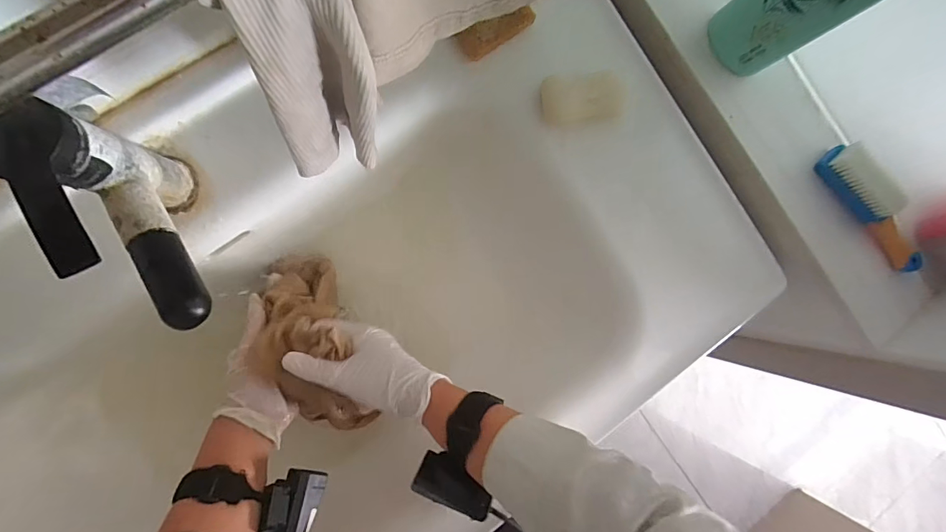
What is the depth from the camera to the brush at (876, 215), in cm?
45.3
